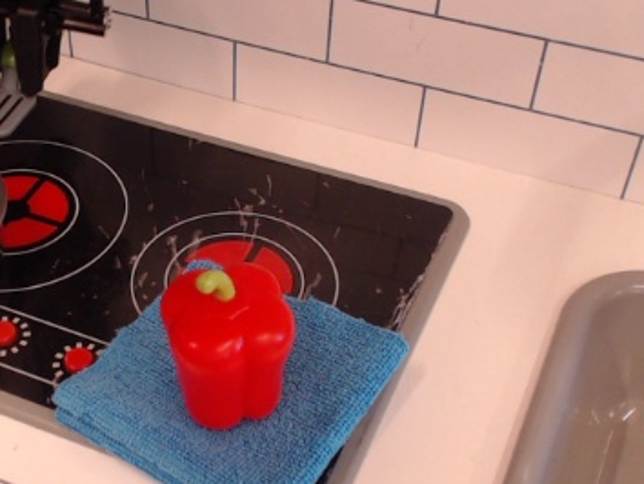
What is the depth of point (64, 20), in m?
0.51
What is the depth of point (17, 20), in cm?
50.2
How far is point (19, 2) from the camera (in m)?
0.51
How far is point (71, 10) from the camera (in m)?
0.50
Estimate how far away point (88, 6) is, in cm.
50.5
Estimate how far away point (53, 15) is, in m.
0.51
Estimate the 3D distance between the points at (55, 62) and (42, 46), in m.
0.04
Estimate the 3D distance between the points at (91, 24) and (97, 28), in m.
0.003
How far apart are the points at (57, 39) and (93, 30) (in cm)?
3.7
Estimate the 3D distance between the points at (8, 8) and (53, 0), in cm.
2.2
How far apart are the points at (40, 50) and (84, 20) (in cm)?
2.6
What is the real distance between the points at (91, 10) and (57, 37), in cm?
4.1
